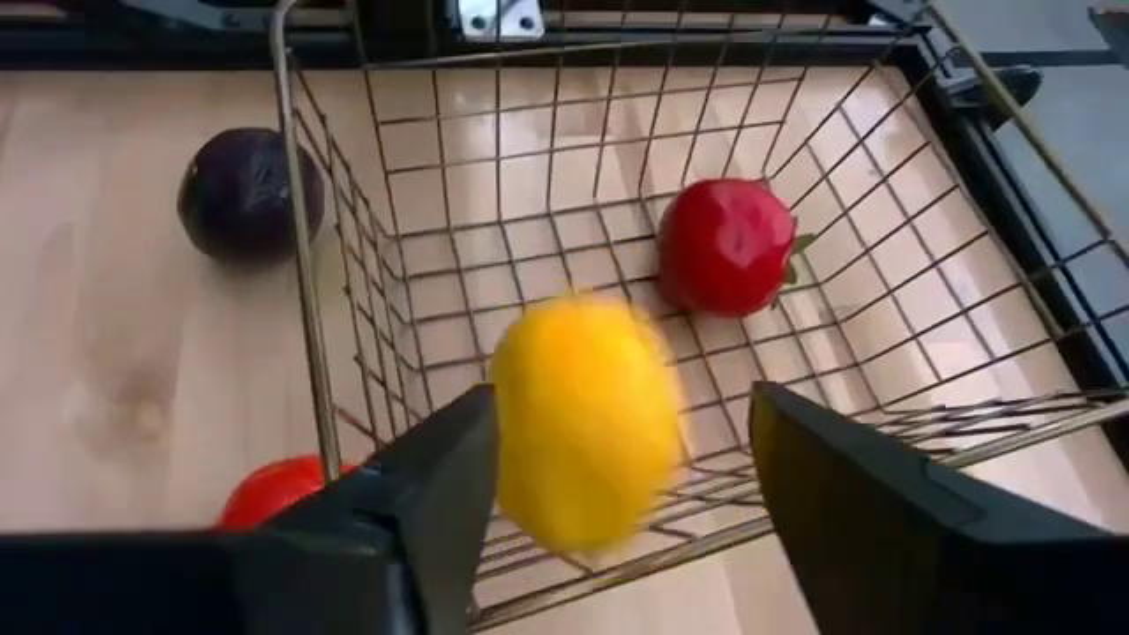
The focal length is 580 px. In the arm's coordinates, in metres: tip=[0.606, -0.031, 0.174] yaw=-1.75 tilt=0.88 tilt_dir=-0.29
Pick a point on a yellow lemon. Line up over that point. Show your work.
Yellow lemon: at (586, 447)
Spot straight below the gripper: (604, 440)
Offset right in the picture: about -0.003 m
Offset up in the picture: about -0.002 m
Picture right, in the arm's axes = (cos(yaw), sin(yaw)) = (cos(-1.75), sin(-1.75)) = (-0.178, -0.984)
Picture up, in the arm's axes = (-sin(yaw), cos(yaw)) = (0.984, -0.178)
Move = offset right * picture right + offset up * picture up = -0.003 * (-0.178, -0.984) + (-0.002) * (0.984, -0.178) = (-0.001, 0.003) m
Target = tip + move = (0.606, -0.031) + (-0.001, 0.003) = (0.605, -0.028) m
Distance to move = sqrt((-0.001)^2 + 0.003^2) = 0.003 m
Lined up to begin with (within 0.02 m)? 0.003 < 0.02, so yes
